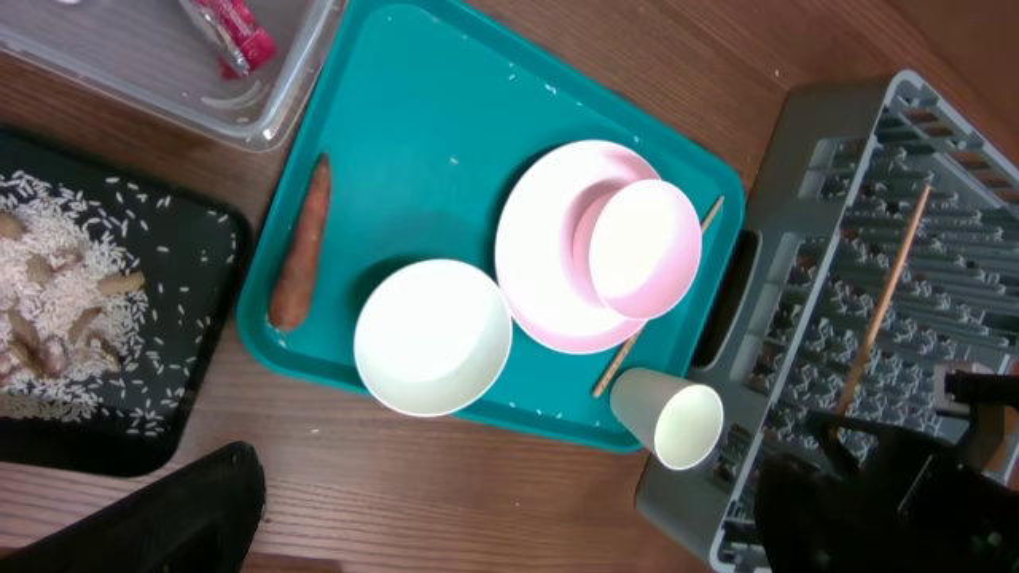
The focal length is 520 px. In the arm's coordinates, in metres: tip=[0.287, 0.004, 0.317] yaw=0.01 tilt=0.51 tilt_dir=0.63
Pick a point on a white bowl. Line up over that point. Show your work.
White bowl: at (433, 335)
Going straight down, the gripper lands at: (330, 265)
Error right in the image ≈ 0.073 m
Error up in the image ≈ -0.056 m
Image right, in the arm's axes = (cos(yaw), sin(yaw)) = (cos(0.01), sin(0.01)) = (1.000, 0.010)
Image up, in the arm's axes = (-sin(yaw), cos(yaw)) = (-0.010, 1.000)
Move = error right · image right + error up · image up = 0.073 · (1.000, 0.010) + (-0.056) · (-0.010, 1.000) = (0.074, -0.055) m
New position = tip + move = (0.287, 0.004) + (0.074, -0.055) = (0.361, -0.051) m
Distance to move = √(0.074² + (-0.055)²) = 0.092 m
Already lined up (within 0.02 m)? 0.092 ≥ 0.02, so no
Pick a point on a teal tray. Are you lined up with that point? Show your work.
Teal tray: at (448, 102)
Going straight down, the gripper lands at: (330, 265)
Error right in the image ≈ 0.092 m
Error up in the image ≈ 0.123 m
Image right, in the arm's axes = (cos(yaw), sin(yaw)) = (cos(0.01), sin(0.01)) = (1.000, 0.010)
Image up, in the arm's axes = (-sin(yaw), cos(yaw)) = (-0.010, 1.000)
Move = error right · image right + error up · image up = 0.092 · (1.000, 0.010) + 0.123 · (-0.010, 1.000) = (0.091, 0.124) m
New position = tip + move = (0.287, 0.004) + (0.091, 0.124) = (0.378, 0.128) m
Distance to move = √(0.091² + 0.124²) = 0.154 m
Lined up (within 0.02 m)? 0.154 ≥ 0.02, so no
